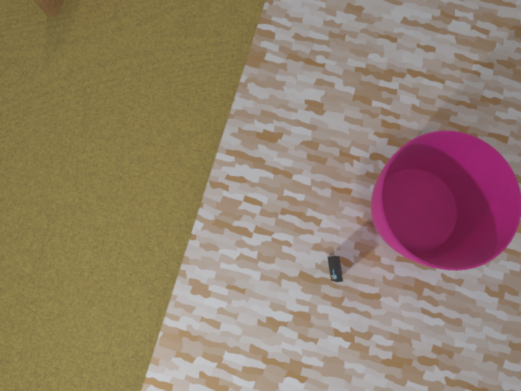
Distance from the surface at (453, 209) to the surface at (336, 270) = 254 millimeters
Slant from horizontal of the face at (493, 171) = 85°
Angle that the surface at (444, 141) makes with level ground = 84°
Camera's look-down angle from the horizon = 81°
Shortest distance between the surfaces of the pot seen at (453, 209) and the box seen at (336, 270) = 76 millimeters
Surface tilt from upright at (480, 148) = 3°
